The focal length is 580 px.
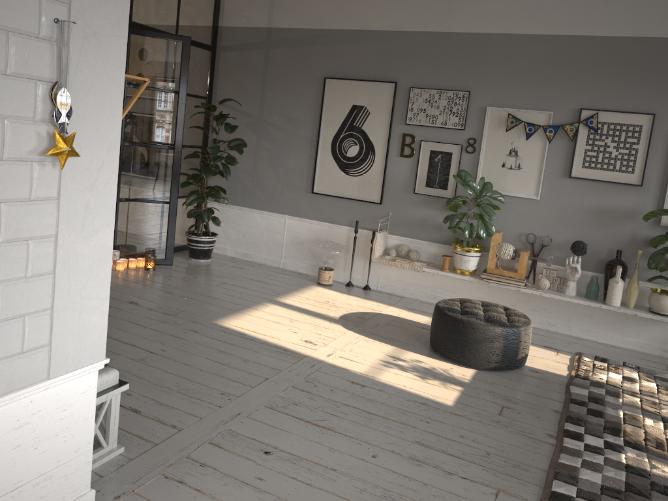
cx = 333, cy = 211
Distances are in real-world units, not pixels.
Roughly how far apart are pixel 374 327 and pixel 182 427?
2.18 meters

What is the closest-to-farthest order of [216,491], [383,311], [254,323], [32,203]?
[32,203], [216,491], [254,323], [383,311]

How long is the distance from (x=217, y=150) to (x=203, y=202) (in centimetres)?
80

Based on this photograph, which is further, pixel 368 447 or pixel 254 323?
pixel 254 323

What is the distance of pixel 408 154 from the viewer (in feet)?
18.9

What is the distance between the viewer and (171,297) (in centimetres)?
490

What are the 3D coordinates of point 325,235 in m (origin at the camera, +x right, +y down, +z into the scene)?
(-0.09, 0.26, 6.22)

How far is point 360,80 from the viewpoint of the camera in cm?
590

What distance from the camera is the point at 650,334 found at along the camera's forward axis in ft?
16.1

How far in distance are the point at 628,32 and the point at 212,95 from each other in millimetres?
4347

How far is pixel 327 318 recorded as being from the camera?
190 inches

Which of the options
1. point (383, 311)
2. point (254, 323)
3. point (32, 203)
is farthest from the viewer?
point (383, 311)

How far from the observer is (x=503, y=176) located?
5348mm

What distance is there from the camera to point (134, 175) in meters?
5.70

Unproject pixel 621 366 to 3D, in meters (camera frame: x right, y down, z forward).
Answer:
(2.20, 1.19, 4.42)

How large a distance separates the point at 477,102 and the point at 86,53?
166 inches

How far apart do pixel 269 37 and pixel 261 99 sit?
0.68 metres

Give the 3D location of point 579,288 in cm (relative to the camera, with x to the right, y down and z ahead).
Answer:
(219, 69, 514)

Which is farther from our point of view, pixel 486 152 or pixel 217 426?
pixel 486 152

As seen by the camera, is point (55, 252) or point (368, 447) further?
point (368, 447)

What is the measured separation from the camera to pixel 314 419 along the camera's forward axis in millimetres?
3074

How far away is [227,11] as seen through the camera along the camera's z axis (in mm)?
6601

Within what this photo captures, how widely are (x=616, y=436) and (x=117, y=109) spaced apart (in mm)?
3115
